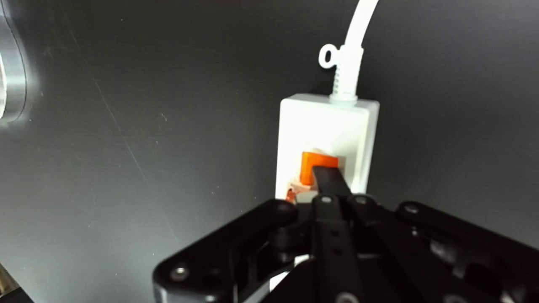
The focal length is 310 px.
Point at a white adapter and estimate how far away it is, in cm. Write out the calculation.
Position in the image: (328, 126)
Opposite edges: (278, 145), (372, 151)
Size in pixels = √((372 − 278)² + (151 − 145)²) = 94 px
True size ≈ 5.2 cm
Depth = focal length × true size ÷ size in pixels = 310 × 5.2 ÷ 94 = 17.1 cm
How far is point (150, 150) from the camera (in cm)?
28.8
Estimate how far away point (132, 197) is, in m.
0.319
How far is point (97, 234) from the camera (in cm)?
36.8
